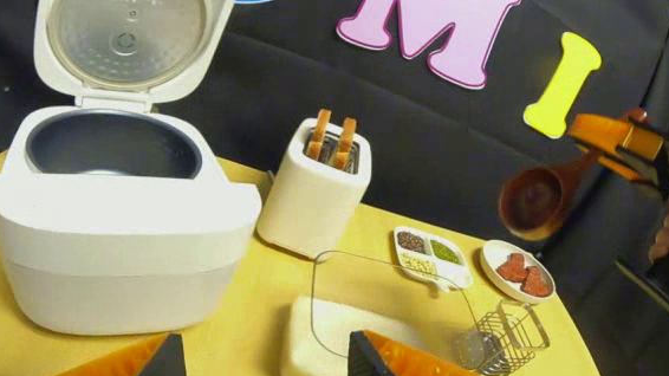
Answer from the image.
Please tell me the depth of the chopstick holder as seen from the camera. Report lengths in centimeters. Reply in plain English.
The distance from the camera to the chopstick holder is 51.4 centimetres.
